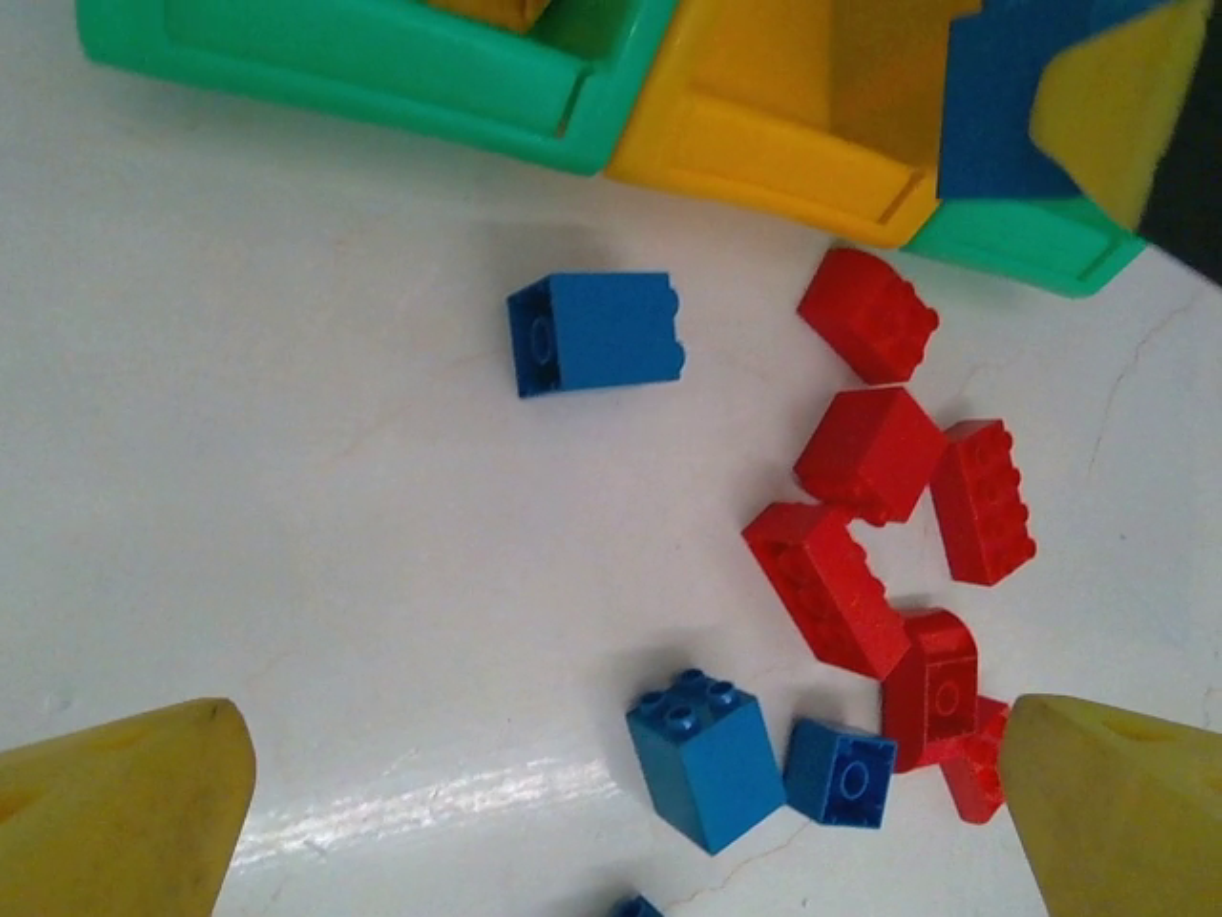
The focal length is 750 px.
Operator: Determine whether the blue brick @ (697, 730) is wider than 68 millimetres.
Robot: No.
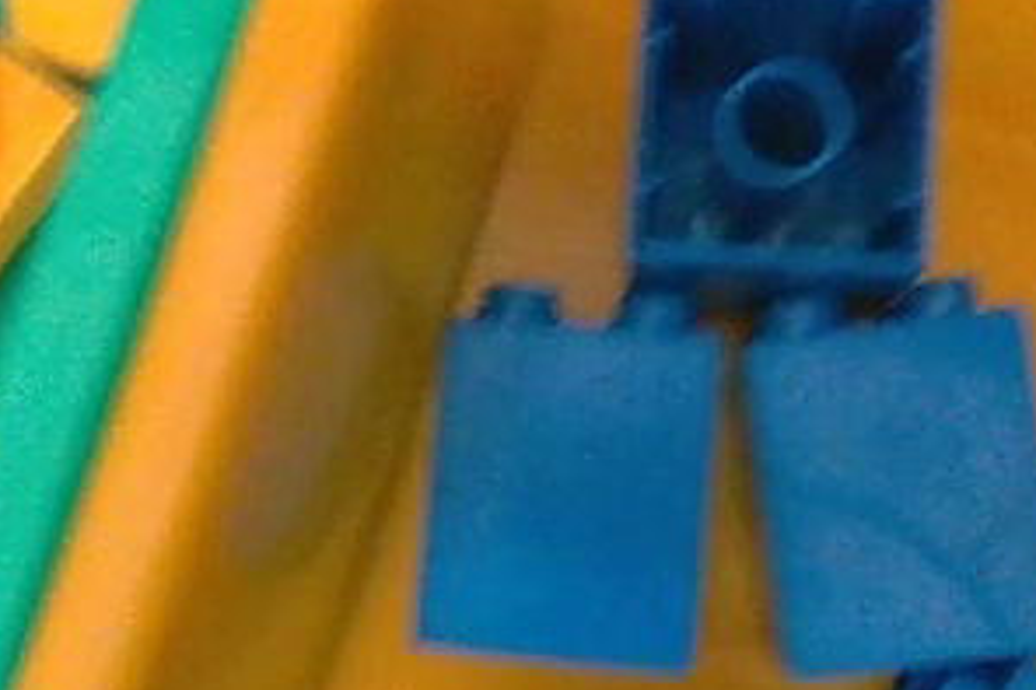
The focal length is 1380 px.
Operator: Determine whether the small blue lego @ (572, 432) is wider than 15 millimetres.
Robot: Yes.
